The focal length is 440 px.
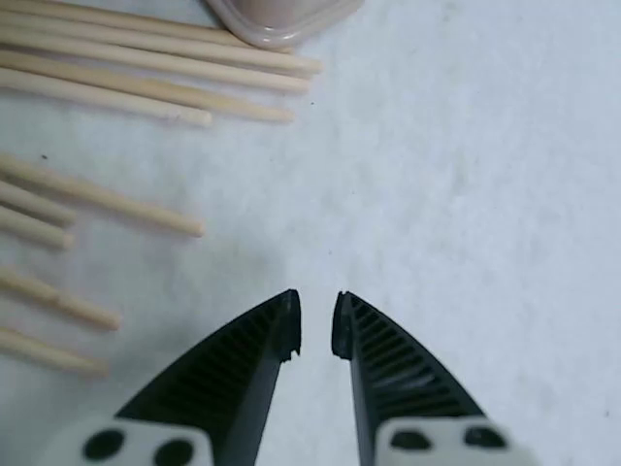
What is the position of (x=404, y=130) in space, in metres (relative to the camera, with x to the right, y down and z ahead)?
(0.046, -0.056, 0.238)

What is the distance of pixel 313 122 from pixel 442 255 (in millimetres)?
99

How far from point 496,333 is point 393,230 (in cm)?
8.2

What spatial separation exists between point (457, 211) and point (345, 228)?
0.225 feet

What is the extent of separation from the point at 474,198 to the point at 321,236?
0.314 feet

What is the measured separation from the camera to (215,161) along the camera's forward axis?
0.670 feet

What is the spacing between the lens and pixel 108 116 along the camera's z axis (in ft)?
0.632

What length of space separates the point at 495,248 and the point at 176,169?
0.580 feet

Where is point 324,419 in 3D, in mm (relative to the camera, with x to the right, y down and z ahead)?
(2, 88, 208)

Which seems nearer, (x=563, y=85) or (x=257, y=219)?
(x=257, y=219)

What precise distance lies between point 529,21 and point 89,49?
0.257 metres

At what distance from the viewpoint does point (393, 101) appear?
0.781 ft

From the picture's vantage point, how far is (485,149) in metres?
0.256

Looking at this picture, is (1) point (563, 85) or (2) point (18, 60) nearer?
(2) point (18, 60)

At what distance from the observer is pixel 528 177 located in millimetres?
265

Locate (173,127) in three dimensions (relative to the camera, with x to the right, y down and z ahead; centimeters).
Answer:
(-6.7, -4.8, 20.0)

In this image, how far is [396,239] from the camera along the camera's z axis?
0.230 m

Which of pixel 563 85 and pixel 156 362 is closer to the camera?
pixel 156 362

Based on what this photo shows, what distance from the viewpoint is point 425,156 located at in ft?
0.792

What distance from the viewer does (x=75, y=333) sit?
17.9 centimetres

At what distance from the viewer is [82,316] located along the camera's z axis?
0.178 metres
